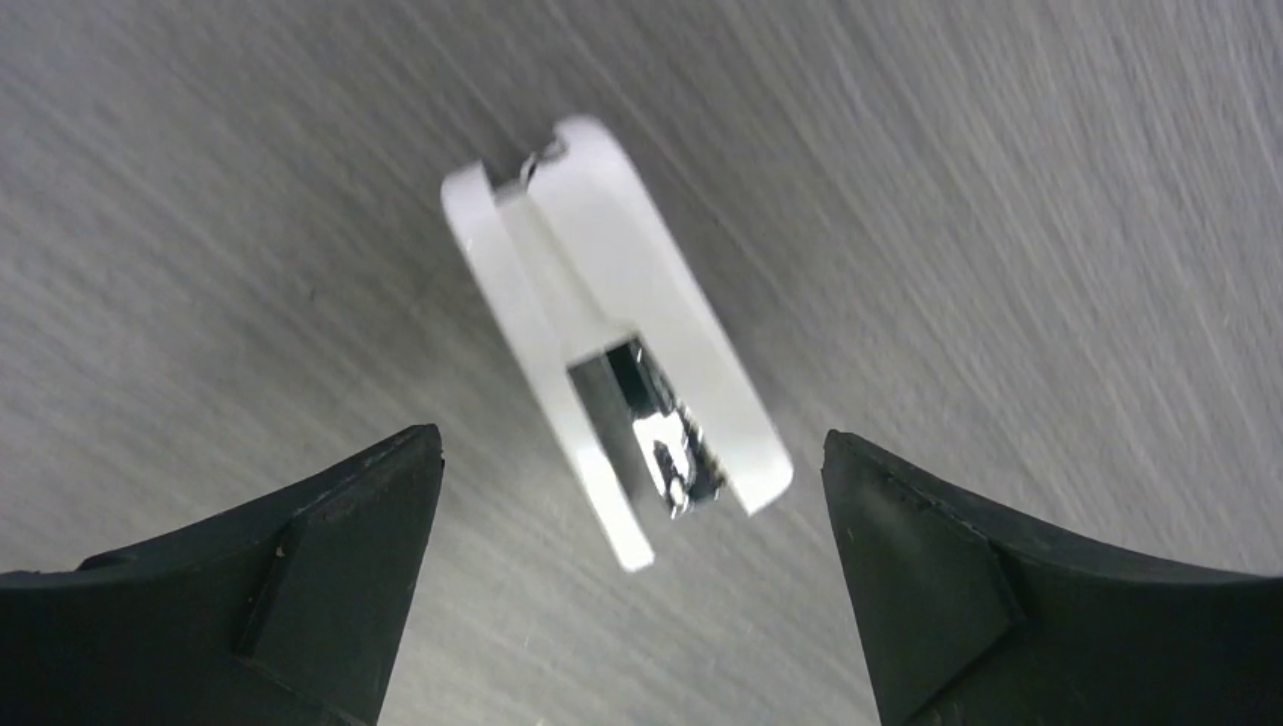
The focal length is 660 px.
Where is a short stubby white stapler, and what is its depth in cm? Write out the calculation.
Location: (586, 280)
Endpoints: (529, 381), (701, 293)
Size in the image = sqrt((701 - 529)**2 + (381 - 293)**2) = 193 px
Physical size ~ 4.2 cm
Depth = focal length * physical size / size in the image = 660 * 4.2 / 193 = 14.4 cm
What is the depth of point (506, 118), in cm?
14.3
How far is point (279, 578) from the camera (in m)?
0.08
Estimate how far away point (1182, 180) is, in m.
0.18
